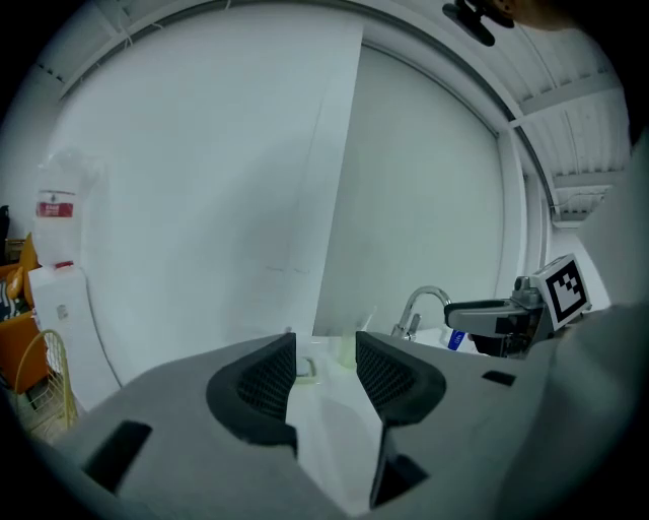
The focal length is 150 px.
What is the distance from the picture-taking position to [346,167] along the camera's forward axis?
0.540 m

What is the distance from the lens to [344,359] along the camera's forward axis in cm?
37.1

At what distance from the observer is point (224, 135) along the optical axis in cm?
31.9

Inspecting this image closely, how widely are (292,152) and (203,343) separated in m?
0.623

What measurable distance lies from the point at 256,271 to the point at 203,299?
0.597 feet

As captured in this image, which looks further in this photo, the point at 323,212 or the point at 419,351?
the point at 323,212

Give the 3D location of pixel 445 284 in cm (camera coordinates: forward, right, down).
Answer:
(70.1, 66.1, 14.3)

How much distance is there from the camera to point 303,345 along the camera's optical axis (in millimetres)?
393

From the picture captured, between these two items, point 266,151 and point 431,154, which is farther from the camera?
point 431,154

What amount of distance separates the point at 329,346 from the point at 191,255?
469mm

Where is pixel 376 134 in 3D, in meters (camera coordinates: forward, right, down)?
(0.550, 0.232, -0.552)

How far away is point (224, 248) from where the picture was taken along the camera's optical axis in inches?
14.04

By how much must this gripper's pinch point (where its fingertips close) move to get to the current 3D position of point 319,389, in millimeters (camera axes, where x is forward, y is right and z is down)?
(194, -19, 263)

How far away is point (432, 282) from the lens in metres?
0.677

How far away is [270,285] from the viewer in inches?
15.22

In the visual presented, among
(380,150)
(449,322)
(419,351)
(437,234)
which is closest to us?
(419,351)

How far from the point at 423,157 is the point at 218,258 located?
3.134ft

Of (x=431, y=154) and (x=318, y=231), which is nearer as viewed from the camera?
(x=318, y=231)

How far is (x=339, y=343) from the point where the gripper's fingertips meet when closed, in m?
0.378

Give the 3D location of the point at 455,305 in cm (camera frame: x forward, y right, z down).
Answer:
(19.0, 20.5, 7.2)

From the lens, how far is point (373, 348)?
76mm

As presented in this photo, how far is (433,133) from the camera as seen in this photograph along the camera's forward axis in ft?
1.994

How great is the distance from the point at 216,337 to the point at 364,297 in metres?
0.545

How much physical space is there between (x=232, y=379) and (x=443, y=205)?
94.5 cm

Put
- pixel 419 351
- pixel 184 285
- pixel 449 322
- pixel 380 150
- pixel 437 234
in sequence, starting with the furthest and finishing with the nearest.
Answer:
pixel 437 234 > pixel 380 150 > pixel 184 285 > pixel 449 322 > pixel 419 351

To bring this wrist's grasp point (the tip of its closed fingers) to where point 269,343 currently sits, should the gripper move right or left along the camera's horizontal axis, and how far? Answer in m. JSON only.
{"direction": "left", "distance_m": 0.039}

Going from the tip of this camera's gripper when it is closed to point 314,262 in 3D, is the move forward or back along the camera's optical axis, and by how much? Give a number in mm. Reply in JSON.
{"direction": "forward", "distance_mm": 291}
